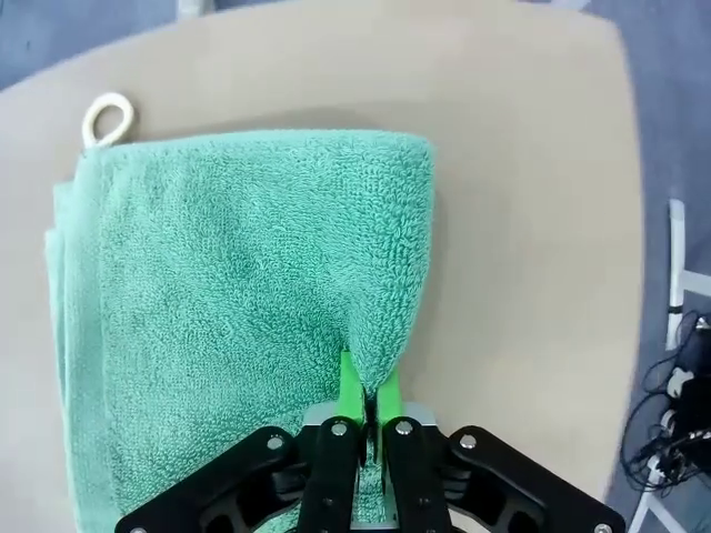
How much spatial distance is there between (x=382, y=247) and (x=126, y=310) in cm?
10.3

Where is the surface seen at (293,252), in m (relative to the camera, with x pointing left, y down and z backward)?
(0.021, -0.008, -0.134)

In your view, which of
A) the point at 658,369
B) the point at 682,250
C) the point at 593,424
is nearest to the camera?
the point at 593,424

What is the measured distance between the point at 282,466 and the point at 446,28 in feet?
0.569

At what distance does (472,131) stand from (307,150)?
7.1 cm

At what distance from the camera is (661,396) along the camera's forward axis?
96.4cm

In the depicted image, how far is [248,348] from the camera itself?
0.458 ft

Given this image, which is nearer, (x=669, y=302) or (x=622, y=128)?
(x=622, y=128)

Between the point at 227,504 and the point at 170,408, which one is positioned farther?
the point at 170,408

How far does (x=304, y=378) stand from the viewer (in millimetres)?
139

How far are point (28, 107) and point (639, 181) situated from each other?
12.49 inches

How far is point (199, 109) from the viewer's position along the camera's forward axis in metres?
0.153

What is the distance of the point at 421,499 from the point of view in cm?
7.8

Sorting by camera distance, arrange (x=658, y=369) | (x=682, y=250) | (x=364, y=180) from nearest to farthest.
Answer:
1. (x=364, y=180)
2. (x=682, y=250)
3. (x=658, y=369)

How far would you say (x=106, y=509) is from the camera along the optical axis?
141 mm

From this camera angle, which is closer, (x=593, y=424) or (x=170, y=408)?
(x=170, y=408)

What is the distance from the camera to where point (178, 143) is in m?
0.134

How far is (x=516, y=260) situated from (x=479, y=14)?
0.363 ft

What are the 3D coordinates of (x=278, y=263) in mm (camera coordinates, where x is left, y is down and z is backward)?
(27, -4, -135)

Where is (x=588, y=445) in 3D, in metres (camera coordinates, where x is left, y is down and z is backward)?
(-0.120, 0.088, -0.172)

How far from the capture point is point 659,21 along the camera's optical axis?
0.809 meters

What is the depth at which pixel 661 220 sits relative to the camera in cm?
90.5

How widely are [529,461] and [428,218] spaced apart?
7.8cm
